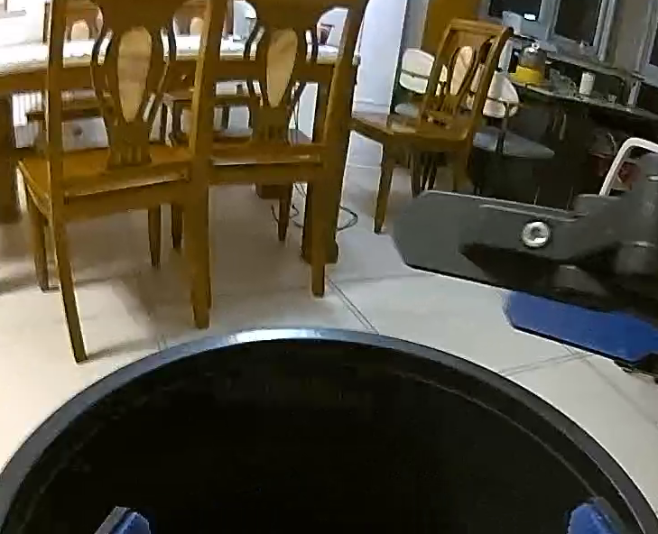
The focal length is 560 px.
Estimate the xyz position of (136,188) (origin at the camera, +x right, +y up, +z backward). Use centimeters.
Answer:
(-50.7, 21.9, -142.2)

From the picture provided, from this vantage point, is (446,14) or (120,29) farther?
(446,14)

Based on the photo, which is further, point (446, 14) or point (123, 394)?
point (446, 14)

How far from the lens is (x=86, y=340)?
1590mm

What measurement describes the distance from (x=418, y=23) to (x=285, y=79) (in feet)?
7.577

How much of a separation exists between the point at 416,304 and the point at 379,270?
0.287 metres

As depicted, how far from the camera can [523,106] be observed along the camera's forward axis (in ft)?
10.005

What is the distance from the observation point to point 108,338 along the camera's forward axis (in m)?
1.609

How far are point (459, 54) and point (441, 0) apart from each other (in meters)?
0.972

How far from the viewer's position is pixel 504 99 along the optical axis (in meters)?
2.762

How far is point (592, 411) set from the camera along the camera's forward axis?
1601mm

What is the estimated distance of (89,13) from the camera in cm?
282.9

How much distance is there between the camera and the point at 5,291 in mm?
1786

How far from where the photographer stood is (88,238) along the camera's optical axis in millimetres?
2233

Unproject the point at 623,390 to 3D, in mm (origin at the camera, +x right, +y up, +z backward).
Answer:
(1025, -399, -1725)

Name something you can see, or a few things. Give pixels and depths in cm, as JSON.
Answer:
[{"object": "round black trash bin", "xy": [73, 441], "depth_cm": 21.7}]

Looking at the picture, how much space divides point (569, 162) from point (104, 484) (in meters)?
3.558

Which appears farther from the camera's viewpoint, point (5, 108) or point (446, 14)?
point (446, 14)
